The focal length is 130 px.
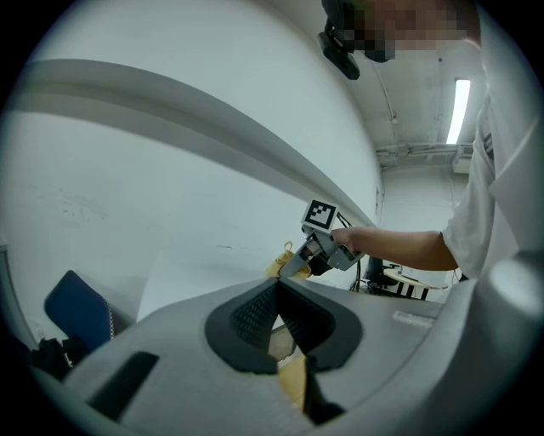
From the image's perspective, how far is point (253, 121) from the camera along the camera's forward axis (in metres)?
0.41

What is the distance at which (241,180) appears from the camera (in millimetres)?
579

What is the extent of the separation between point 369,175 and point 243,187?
1.88 metres

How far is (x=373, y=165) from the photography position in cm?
183.2

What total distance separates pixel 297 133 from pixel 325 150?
0.884 feet

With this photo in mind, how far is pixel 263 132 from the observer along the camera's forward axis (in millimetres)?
475

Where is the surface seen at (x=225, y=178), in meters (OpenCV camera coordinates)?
(-0.209, -0.171, 0.528)

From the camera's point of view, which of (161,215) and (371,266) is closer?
(161,215)

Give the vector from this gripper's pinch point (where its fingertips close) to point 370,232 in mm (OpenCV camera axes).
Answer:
(201, -22, 129)

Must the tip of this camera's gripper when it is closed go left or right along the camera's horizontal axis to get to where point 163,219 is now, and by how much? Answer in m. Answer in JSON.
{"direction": "left", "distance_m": 0.411}

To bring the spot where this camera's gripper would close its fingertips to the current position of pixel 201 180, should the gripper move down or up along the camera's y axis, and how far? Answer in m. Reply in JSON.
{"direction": "up", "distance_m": 0.204}

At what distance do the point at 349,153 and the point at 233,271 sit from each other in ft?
4.30

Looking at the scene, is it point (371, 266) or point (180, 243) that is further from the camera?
point (371, 266)

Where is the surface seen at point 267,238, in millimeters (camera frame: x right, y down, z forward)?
(-35, 119, 708)

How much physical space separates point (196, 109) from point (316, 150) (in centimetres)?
61.5

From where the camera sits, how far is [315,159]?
0.66 meters

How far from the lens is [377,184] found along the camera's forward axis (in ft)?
7.05

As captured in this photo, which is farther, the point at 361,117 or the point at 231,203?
the point at 361,117

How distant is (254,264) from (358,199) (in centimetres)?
122.5

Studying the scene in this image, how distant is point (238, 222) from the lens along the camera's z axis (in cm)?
58.9

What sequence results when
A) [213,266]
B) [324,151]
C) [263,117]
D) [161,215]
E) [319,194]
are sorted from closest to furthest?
[161,215], [263,117], [213,266], [324,151], [319,194]

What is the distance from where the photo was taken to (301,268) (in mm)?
262

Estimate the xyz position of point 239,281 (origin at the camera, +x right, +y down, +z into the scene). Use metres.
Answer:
(-0.177, 0.331, 0.612)

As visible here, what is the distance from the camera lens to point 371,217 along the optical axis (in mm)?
1837

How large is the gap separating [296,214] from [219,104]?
709mm

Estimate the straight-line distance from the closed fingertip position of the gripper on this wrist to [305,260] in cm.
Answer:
15.7

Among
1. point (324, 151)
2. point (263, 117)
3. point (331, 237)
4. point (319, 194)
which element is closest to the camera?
point (331, 237)
